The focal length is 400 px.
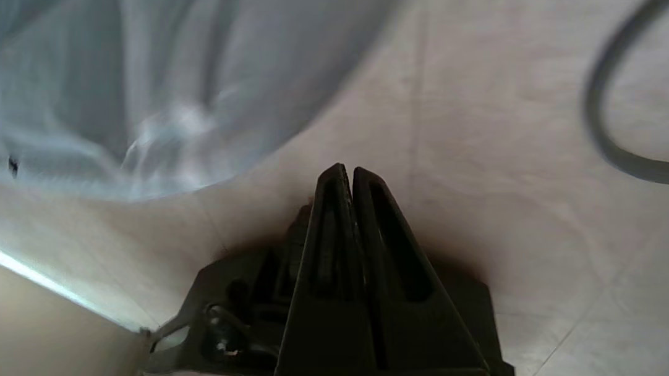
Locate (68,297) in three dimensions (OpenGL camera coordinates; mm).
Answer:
(-628, -260, -903)

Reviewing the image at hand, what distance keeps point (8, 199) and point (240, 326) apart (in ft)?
1.816

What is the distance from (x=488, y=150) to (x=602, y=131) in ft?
0.360

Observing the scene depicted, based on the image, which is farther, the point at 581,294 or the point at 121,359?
the point at 121,359

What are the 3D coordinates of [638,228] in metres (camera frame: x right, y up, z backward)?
(0.387, -0.052, -0.515)

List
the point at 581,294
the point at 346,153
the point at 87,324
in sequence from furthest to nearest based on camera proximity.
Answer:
the point at 87,324 > the point at 581,294 > the point at 346,153

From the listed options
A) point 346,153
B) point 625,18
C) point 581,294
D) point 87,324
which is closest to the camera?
point 625,18

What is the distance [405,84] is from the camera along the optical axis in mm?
409

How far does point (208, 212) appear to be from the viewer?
0.611m

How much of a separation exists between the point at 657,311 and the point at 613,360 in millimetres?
200

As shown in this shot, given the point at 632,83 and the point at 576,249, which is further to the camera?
the point at 576,249

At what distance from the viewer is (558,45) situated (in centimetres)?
35.9

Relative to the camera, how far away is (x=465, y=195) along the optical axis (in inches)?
20.14

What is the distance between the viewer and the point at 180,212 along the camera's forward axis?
2.041ft

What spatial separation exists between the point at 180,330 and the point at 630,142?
1.757 feet

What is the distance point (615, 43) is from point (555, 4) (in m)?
0.067

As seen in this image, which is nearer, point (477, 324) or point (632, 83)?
point (632, 83)

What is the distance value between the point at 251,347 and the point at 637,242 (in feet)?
1.683

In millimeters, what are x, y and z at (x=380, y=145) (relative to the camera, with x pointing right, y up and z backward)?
(53, 50, -470)

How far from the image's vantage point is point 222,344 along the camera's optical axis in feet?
1.285

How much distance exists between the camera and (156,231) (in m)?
0.674

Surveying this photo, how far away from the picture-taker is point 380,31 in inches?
14.60

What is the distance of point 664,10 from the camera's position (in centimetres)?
32.5
